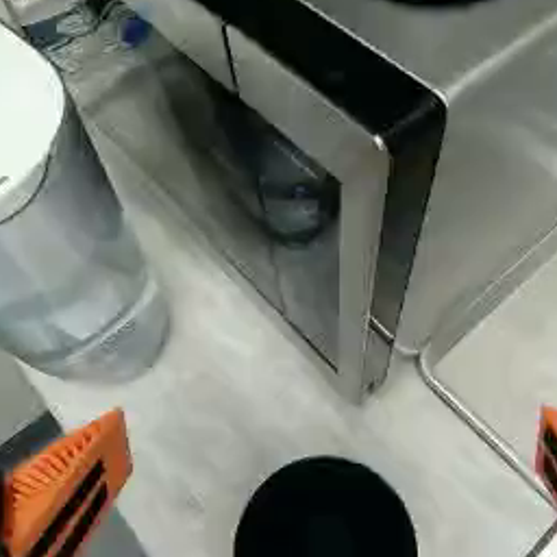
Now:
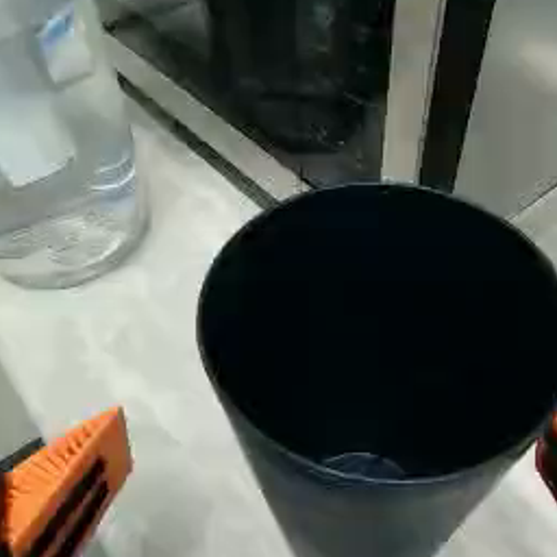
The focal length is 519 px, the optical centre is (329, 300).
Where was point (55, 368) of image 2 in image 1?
hidden
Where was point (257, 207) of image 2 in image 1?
[250, 298]
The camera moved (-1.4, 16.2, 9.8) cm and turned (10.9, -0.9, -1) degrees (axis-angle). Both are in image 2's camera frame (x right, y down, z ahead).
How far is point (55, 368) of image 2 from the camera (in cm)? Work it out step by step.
Same point in image 1: hidden, so can't triangulate
Depth by eye: about 30.2 cm
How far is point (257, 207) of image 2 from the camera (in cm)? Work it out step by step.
Same point in image 1: (250, 298)
Lens distortion: small
With the camera's turn undone = (250, 298) rotated by (-10.9, 0.9, 1) degrees = (256, 396)
Shift in y = 396 - 207 = 189 px
Pixels from centre = 396 - 300 = 96 px
Depth = (focal length * move down - pixels from centre * move ahead) / shift = (519 * 16.2 - 96 * 9.8) / 189 = (8407.8 - 940.8) / 189 = 7467 / 189 = 39.5 cm
